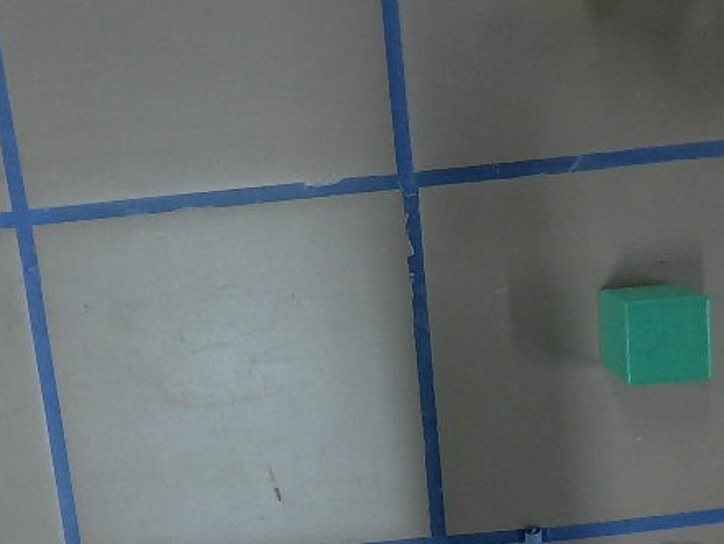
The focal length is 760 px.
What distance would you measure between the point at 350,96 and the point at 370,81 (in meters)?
0.01

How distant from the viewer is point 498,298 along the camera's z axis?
480 millimetres

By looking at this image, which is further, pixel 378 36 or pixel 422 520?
pixel 422 520

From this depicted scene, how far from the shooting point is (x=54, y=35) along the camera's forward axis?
459mm

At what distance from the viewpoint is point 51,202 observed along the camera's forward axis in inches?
18.56

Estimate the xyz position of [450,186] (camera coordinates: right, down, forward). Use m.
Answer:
(0.055, -0.053, 0.471)

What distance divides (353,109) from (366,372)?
0.16 meters

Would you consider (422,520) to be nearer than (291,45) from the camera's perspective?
No

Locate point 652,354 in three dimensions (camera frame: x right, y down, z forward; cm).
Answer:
(16.6, 4.7, 43.4)

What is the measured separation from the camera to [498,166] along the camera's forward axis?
18.50 inches

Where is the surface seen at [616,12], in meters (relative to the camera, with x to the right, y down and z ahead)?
(0.152, -0.155, 0.459)

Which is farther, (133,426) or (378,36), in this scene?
(133,426)

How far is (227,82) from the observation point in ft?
1.52

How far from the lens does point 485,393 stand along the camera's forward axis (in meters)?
0.49

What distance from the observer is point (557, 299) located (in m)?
0.48

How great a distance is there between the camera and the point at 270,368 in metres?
0.49

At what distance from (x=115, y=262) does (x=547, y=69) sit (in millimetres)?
290

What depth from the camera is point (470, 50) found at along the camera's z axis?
461mm

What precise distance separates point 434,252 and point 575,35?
0.506 feet

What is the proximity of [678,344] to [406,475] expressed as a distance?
18.8cm

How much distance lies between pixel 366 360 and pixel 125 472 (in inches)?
6.87
